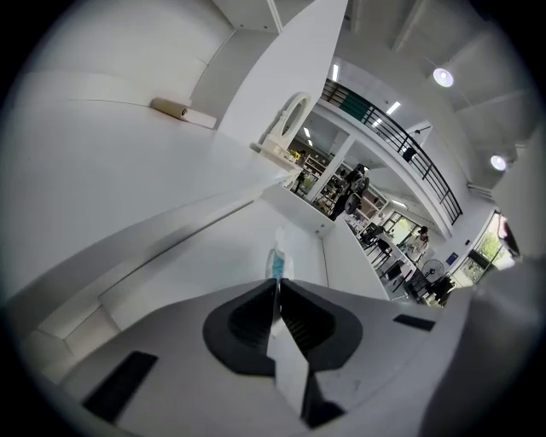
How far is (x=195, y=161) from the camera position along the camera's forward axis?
4.52 inches

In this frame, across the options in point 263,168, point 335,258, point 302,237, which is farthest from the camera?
point 302,237

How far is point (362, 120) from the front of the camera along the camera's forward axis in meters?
2.90

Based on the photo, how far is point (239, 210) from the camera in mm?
317

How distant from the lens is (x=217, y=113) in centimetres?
42.1

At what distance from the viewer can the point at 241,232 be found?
0.843 ft

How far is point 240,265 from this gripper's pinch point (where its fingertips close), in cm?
10.5

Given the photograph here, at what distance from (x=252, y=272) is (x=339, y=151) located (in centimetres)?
428.6

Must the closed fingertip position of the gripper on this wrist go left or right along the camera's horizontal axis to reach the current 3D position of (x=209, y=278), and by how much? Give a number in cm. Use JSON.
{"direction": "left", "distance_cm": 9.4}

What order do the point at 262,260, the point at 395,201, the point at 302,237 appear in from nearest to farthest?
the point at 262,260 < the point at 302,237 < the point at 395,201

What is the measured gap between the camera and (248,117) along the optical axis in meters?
0.84

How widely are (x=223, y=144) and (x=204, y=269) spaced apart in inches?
10.49

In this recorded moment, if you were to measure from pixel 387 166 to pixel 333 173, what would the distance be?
188.2 centimetres

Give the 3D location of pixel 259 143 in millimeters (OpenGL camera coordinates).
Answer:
(-176, 805, -1291)

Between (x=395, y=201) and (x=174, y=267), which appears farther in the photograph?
(x=395, y=201)

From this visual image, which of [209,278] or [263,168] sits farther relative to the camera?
[263,168]

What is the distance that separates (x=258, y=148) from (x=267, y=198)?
1.06m

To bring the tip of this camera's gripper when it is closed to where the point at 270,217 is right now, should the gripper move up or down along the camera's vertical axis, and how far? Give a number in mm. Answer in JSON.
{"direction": "up", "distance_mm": 53}

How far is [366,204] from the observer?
4.16m

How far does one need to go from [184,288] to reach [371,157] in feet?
17.20

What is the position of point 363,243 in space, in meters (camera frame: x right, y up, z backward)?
(3.122, -0.953, -4.056)

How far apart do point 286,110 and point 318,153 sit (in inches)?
166.91

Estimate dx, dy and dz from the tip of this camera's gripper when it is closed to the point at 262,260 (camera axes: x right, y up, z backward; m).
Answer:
(-0.033, -0.026, -0.116)

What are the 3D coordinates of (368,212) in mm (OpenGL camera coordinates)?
(3408, 186, -4117)

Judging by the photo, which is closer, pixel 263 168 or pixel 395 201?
pixel 263 168

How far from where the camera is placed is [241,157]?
239 mm

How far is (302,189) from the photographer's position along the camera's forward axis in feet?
15.15
